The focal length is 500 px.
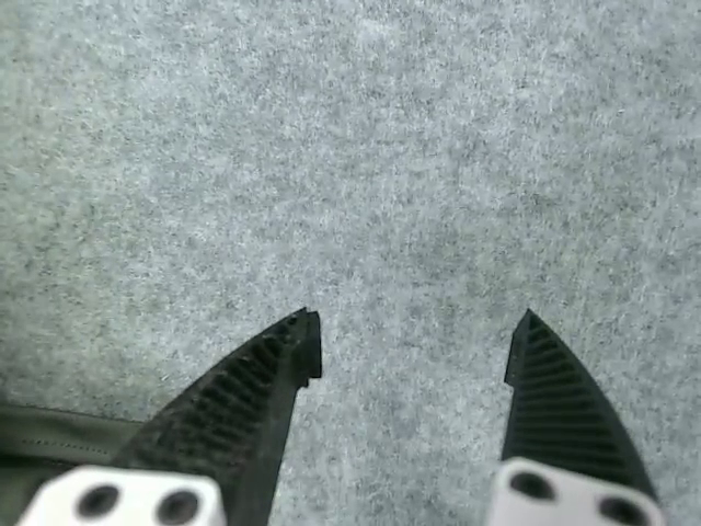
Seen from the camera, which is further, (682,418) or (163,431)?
(682,418)

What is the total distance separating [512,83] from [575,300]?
8.3cm

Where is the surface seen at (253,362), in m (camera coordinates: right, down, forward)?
(-0.020, 0.024, 0.112)

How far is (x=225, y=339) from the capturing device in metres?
0.18

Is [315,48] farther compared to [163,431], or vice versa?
[315,48]

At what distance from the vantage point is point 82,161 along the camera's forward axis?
180mm

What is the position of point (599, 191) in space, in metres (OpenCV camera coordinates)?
(0.095, -0.024, 0.185)

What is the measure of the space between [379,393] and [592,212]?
0.10 m

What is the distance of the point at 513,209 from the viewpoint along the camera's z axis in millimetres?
183

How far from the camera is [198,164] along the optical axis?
0.18 m

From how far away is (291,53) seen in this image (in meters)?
0.18

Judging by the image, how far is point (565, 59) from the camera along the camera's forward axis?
7.31 inches

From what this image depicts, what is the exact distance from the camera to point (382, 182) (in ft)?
0.59

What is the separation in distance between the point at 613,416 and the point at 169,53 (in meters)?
0.18

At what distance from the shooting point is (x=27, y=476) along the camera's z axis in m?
0.17

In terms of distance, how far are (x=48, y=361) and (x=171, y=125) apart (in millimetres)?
95

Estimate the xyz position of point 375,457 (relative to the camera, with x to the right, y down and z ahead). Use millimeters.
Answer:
(11, 72, 180)

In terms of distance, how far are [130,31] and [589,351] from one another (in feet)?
0.67

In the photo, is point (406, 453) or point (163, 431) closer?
point (163, 431)

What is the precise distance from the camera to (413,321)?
18.1 cm
